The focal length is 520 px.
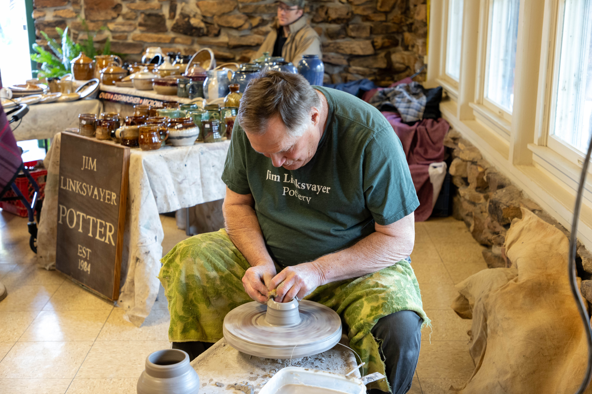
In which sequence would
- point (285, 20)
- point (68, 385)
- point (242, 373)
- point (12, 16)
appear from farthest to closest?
1. point (12, 16)
2. point (285, 20)
3. point (68, 385)
4. point (242, 373)

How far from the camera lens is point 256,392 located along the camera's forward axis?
122 centimetres

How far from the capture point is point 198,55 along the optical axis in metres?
4.00

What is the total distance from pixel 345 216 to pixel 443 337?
0.98 m

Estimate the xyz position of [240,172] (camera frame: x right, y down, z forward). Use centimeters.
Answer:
(-19, -8, 173)

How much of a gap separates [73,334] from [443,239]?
2225mm

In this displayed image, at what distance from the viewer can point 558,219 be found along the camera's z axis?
76.4 inches

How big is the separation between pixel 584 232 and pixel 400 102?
97.4 inches

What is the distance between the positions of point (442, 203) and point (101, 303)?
2.42 metres

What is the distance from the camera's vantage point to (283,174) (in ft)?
5.35

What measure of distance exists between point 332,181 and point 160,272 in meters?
0.61

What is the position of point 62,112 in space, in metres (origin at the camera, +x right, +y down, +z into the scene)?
(-1.66, -0.60, 3.67)

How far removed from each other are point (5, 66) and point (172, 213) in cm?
362

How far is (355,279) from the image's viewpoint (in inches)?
61.1

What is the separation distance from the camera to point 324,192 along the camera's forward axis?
5.19ft

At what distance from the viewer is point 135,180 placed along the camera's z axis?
2.36m

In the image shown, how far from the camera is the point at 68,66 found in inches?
216

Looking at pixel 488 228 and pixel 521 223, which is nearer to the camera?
pixel 521 223

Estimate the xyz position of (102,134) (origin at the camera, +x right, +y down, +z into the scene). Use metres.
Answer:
(-0.97, -0.31, 2.57)

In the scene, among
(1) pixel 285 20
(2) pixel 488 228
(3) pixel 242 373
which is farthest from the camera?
(1) pixel 285 20

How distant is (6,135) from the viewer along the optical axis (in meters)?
2.56

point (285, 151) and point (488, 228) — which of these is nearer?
point (285, 151)
